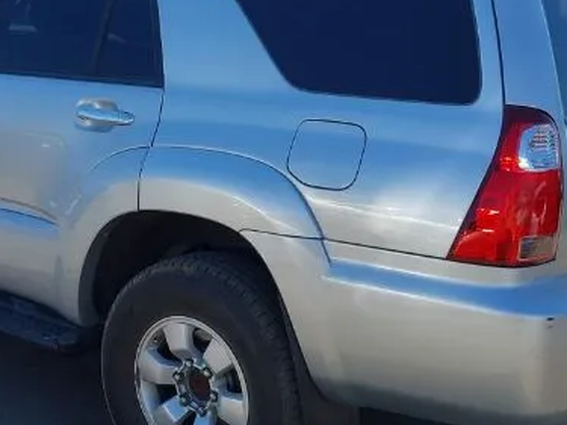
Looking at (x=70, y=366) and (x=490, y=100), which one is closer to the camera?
(x=490, y=100)

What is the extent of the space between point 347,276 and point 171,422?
921mm

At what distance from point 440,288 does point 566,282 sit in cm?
35

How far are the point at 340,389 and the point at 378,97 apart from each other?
2.85 ft

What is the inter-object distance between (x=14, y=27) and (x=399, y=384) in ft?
6.72

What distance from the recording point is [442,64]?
3.00 metres

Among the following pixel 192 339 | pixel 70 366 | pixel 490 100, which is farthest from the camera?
pixel 70 366

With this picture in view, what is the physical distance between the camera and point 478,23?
2.96 metres

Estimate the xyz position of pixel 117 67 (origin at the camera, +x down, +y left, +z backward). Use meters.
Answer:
(-0.50, 0.58, -3.66)

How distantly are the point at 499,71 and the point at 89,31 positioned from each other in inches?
61.8

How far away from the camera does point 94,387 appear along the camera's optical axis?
4583mm

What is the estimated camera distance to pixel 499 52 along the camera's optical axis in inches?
115

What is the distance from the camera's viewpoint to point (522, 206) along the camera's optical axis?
2847 mm

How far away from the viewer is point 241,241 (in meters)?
3.44

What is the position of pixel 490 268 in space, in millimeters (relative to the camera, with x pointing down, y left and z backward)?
(150, -553, -2876)

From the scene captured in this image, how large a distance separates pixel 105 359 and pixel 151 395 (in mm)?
223

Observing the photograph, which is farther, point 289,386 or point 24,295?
point 24,295

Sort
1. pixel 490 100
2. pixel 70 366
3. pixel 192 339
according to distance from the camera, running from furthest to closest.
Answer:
pixel 70 366, pixel 192 339, pixel 490 100

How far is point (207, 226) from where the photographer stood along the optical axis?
347 cm

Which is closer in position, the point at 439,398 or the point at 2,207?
the point at 439,398

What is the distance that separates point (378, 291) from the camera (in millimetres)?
2998

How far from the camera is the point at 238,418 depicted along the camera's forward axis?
3.38 metres

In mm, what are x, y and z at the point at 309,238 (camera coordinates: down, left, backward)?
(75, -74, -3087)
